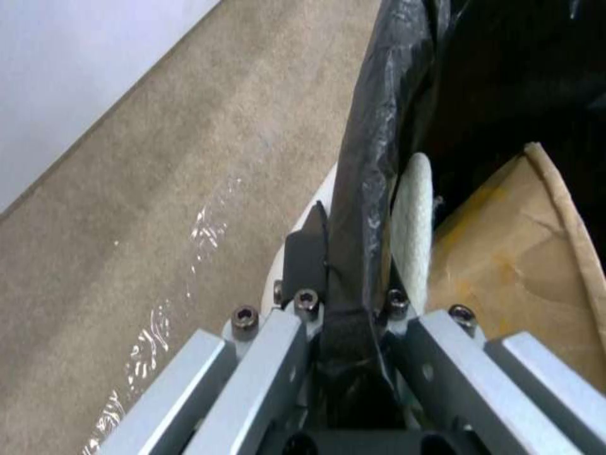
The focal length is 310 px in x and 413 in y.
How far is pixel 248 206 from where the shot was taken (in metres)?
0.546

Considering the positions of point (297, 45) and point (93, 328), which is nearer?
point (93, 328)

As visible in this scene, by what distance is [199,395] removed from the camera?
0.244 ft

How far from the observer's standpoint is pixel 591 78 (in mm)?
161

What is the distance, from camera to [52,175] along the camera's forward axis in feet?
1.487

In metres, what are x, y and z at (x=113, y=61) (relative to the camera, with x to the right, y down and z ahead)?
(-0.278, -0.182, 0.448)

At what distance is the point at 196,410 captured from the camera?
0.073m

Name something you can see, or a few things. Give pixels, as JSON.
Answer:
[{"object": "black bag", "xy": [367, 184]}]

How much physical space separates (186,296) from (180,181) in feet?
0.500

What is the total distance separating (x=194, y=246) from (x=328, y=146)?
1.086ft

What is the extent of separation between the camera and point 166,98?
568 millimetres

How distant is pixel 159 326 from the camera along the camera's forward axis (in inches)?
16.98

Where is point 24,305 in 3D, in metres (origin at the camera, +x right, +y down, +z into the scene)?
(-0.355, 0.074, 0.388)

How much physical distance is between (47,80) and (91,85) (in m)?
0.073

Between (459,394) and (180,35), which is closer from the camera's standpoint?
(459,394)

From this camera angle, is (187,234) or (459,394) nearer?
(459,394)

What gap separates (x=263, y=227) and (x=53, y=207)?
0.308m

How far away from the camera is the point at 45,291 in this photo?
1.319ft
